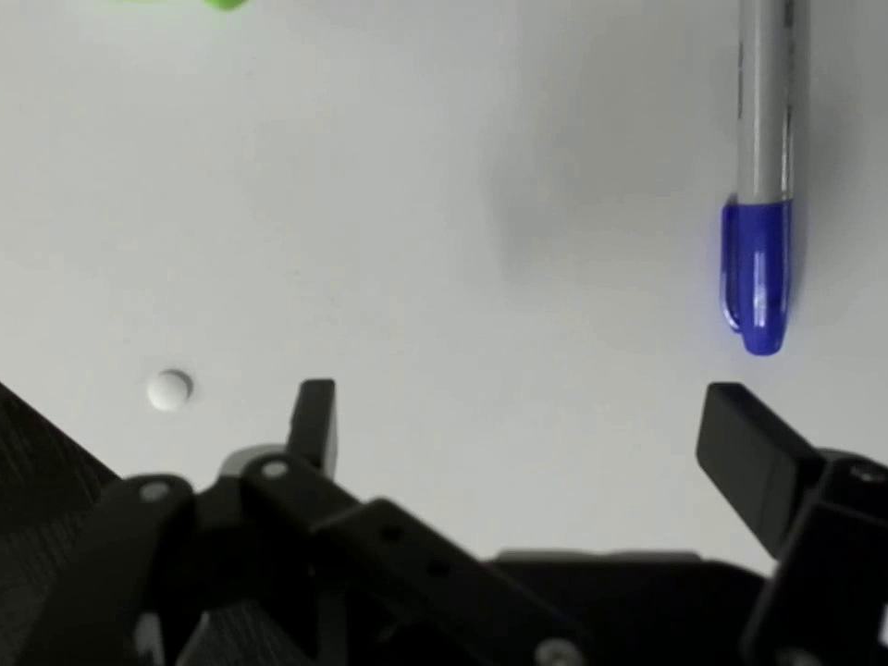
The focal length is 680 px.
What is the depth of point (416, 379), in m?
0.231
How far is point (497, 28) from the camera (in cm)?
20.6
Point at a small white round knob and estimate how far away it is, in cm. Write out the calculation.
Position in the image: (168, 390)
Endpoints: (146, 390), (193, 390)
Span in the image = 193 - 146 = 47 px
True span ~ 1.5 cm
Depth = focal length * true span / span in the image = 680 * 1.5 / 47 = 21.7 cm
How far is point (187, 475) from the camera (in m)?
0.229
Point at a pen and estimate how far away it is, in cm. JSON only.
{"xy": [763, 185], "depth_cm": 21.4}
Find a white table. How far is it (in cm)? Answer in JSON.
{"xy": [390, 231], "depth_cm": 21.7}
